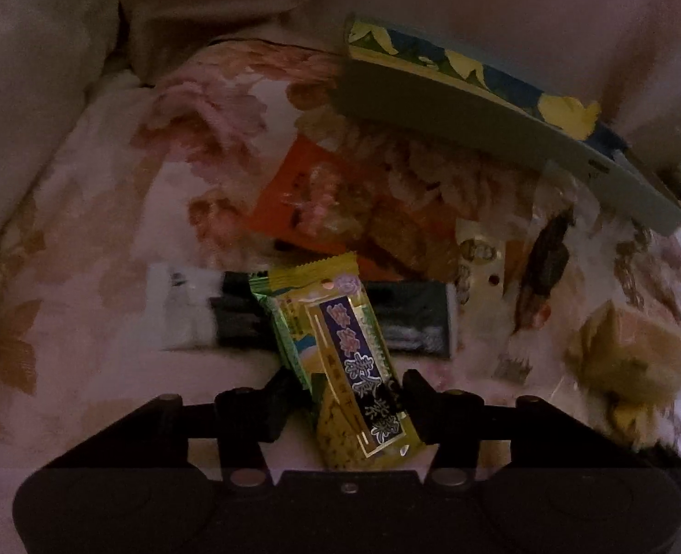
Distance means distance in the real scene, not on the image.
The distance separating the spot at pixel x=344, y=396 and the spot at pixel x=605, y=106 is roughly 707 millimetres.
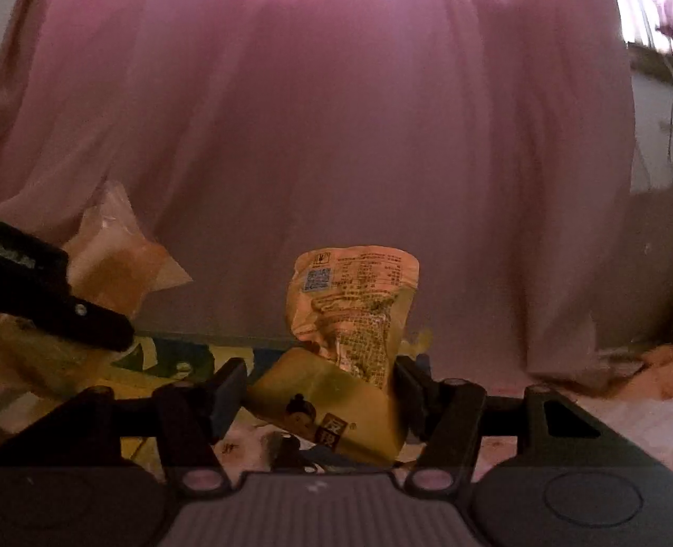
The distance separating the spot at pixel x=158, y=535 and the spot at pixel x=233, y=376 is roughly 74 millimetres.
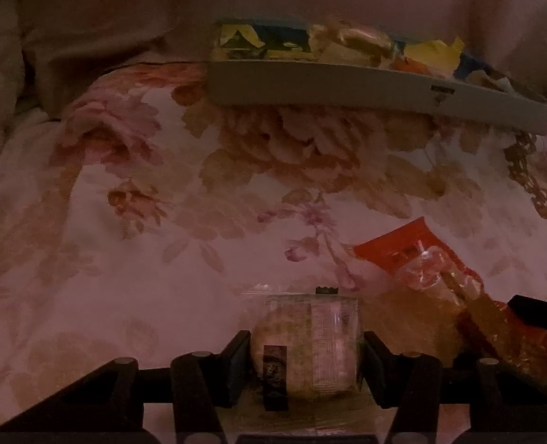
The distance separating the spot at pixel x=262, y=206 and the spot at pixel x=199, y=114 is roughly 94 millimetres.
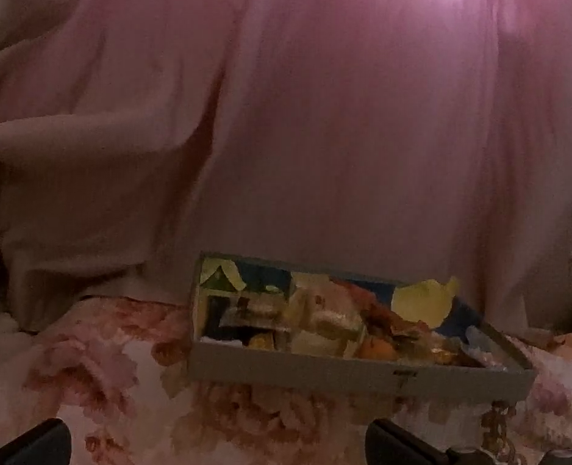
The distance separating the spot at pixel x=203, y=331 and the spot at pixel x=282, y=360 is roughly 88 millimetres.
